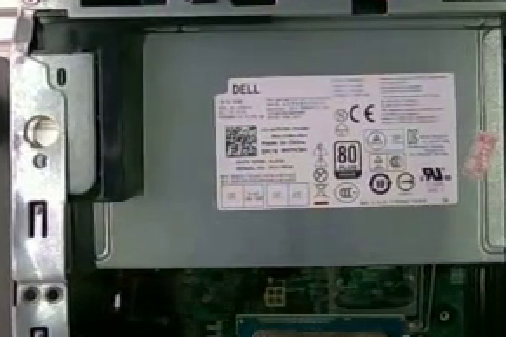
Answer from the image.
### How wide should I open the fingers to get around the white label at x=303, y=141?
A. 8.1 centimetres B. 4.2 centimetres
B

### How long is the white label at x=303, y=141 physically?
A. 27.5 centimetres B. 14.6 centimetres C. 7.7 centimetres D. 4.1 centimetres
C

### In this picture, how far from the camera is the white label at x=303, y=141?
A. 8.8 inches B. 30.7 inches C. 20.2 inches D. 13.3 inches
A

